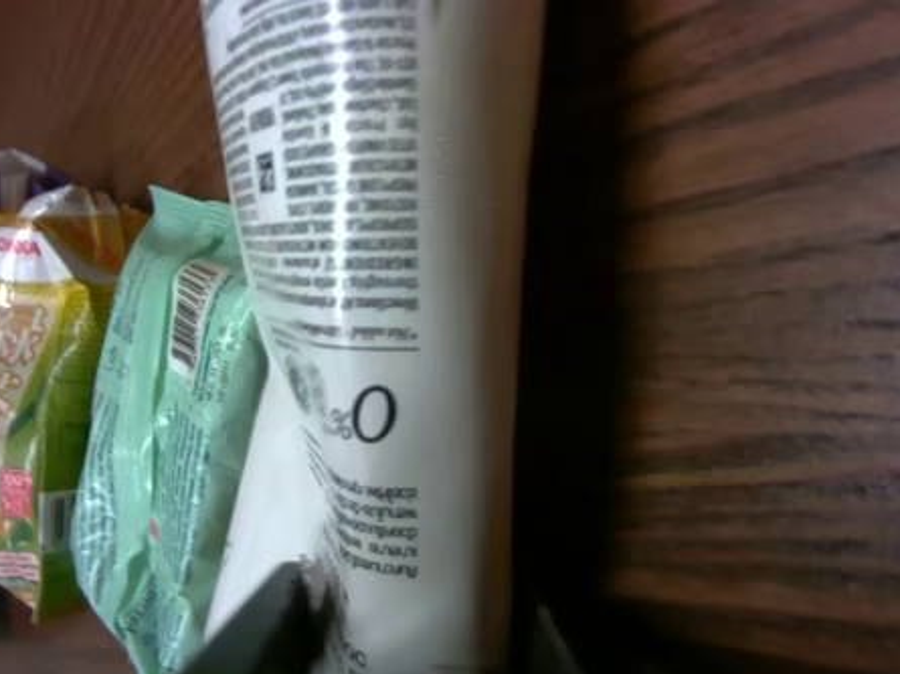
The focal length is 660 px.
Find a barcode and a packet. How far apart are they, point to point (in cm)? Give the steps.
Barcode: at (199, 276), depth: about 14.8 cm
Packet: at (185, 365), depth: about 15.1 cm
Gap across the image: about 2.1 cm
Depth gap = 15.1 - 14.8 = 0.3 cm
Distance = sqrt(gap across the image^2 + depth gap^2) = sqrt(2.1^2 + 0.3^2) = 2.1 cm
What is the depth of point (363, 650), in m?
0.080
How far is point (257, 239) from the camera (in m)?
0.086
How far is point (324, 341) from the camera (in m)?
0.078
